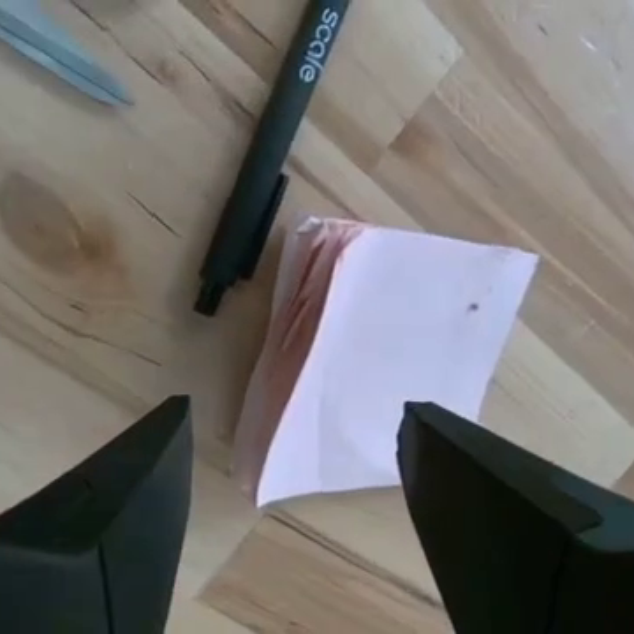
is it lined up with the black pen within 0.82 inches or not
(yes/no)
no
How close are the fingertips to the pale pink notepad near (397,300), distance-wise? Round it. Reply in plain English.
Roughly 2 inches.
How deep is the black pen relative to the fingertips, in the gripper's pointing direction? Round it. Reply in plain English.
2 inches forward.
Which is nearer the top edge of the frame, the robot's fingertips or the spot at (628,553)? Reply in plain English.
The robot's fingertips are nearer the top of the frame than the spot at (628,553).
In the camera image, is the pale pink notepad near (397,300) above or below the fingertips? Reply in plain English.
The pale pink notepad near (397,300) appears above the fingertips in the camera image.
